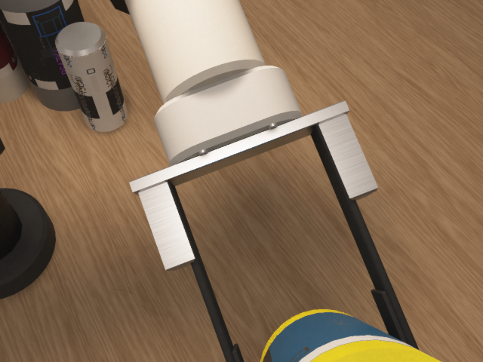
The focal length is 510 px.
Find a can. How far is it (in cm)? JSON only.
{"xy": [92, 75], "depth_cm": 55.2}
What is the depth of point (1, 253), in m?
0.501
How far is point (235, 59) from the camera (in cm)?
22.8
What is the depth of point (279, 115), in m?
0.230
